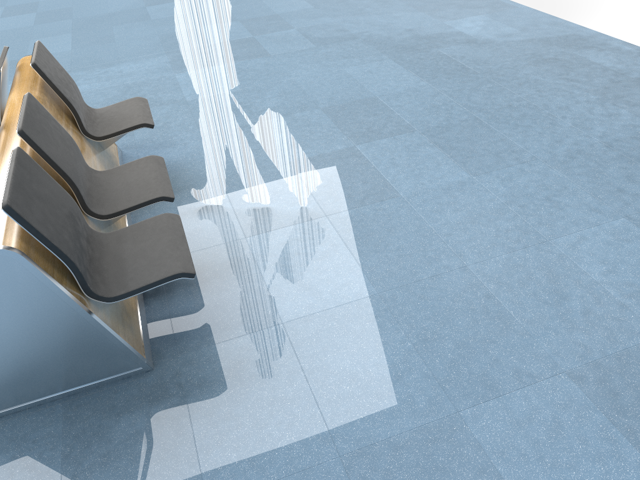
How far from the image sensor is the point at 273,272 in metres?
2.90

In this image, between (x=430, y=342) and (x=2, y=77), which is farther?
(x=2, y=77)

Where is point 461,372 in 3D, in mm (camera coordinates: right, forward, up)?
(585, 2292, -549)

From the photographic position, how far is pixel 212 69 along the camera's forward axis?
2927 mm

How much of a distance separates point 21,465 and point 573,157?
135 inches

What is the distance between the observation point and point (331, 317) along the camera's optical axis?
2.60 meters

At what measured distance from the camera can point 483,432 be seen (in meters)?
2.07

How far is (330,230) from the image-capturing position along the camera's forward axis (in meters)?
3.16

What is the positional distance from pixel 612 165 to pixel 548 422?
206cm

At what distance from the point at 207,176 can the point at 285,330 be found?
124cm

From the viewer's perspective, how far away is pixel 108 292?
2275mm

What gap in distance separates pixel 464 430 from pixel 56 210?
1.81 metres

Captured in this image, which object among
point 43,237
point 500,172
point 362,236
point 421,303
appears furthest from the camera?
point 500,172

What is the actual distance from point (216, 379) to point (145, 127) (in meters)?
1.91

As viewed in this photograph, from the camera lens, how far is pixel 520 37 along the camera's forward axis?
552cm

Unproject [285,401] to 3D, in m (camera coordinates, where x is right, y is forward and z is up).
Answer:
(-0.14, 2.24, -0.65)

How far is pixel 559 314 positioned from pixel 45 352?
7.22 feet

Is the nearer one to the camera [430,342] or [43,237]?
[43,237]

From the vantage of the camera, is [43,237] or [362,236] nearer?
[43,237]

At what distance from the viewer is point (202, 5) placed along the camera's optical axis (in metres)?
2.73

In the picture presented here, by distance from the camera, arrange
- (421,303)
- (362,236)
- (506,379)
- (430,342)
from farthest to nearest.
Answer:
(362,236)
(421,303)
(430,342)
(506,379)

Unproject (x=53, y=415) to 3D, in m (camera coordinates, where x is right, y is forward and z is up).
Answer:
(-1.10, 2.28, -0.72)

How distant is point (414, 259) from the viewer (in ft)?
9.50
